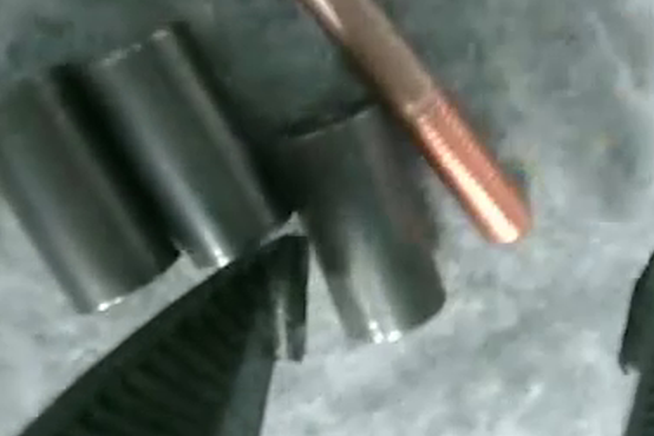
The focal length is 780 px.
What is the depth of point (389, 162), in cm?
11.9
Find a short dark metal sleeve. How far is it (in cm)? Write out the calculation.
Pixel: (91, 224)
Opposite edges: (10, 93), (133, 290)
Size in the image = √((133 - 10)² + (290 - 93)²) = 232 px
Real size ≈ 3.3 cm
Depth = focal length · real size / size in the image = 780 · 3.3 / 232 = 11.1 cm
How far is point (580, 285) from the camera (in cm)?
13.3
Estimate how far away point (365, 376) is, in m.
0.132
